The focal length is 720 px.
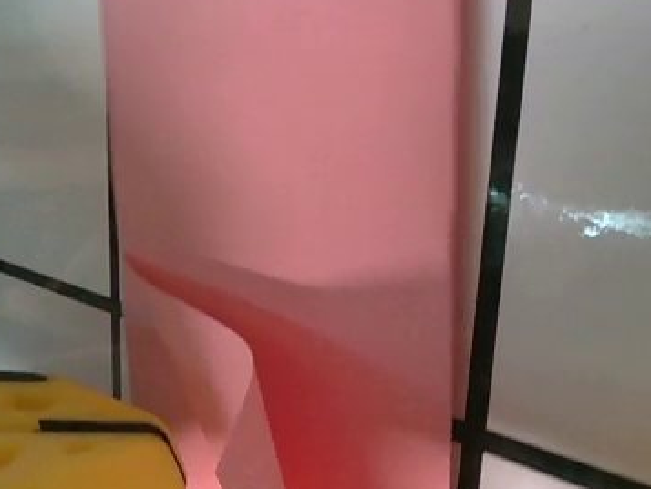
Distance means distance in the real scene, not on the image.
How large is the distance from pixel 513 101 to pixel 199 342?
0.086m

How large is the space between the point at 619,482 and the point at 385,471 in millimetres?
42

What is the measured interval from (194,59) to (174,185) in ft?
0.085

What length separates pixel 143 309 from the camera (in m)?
0.168

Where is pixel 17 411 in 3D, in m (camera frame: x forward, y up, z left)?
(0.135, -0.031, 0.056)

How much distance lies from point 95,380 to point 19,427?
0.185ft

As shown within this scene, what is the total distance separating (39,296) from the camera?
0.201 metres

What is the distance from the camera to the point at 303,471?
136 millimetres

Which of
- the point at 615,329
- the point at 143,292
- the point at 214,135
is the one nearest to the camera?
the point at 615,329

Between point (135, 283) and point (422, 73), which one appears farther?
point (135, 283)

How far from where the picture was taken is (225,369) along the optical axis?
0.491 ft

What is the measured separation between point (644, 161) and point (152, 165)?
0.105 m

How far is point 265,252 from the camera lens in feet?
0.453

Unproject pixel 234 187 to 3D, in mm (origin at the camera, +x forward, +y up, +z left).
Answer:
(142, 11, 17)

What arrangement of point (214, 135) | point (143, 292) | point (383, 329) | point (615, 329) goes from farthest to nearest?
point (143, 292), point (214, 135), point (383, 329), point (615, 329)

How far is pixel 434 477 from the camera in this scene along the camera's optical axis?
11.5cm

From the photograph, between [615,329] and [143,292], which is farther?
[143,292]

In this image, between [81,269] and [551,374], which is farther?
[81,269]

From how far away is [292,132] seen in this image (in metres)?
0.130

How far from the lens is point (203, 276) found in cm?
15.1

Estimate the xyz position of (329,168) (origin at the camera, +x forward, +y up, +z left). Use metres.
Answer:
(0.125, 0.013, -0.001)

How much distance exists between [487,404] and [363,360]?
25mm

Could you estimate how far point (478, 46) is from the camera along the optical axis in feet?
0.340
